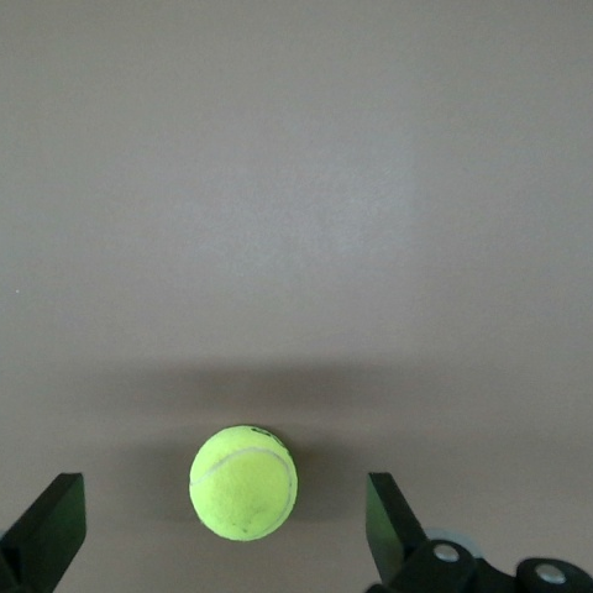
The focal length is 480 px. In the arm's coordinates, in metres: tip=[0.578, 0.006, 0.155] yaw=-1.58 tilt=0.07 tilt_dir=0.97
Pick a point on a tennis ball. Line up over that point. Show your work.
Tennis ball: at (243, 482)
Where the gripper would land: (256, 383)
Error right in the picture ≈ -0.005 m
Error up in the picture ≈ -0.046 m
Picture right, in the arm's axes = (cos(yaw), sin(yaw)) = (cos(-1.58), sin(-1.58)) = (-0.009, -1.000)
Picture up, in the arm's axes = (-sin(yaw), cos(yaw)) = (1.000, -0.009)
Move = error right × picture right + error up × picture up = -0.005 × (-0.009, -1.000) + (-0.046) × (1.000, -0.009) = (-0.046, 0.005) m
Goal = tip + move = (0.578, 0.006) + (-0.046, 0.005) = (0.532, 0.011) m
Length of the move = √((-0.046)² + 0.005²) = 0.046 m
Already lined up (within 0.02 m)? 0.046 ≥ 0.02, so no
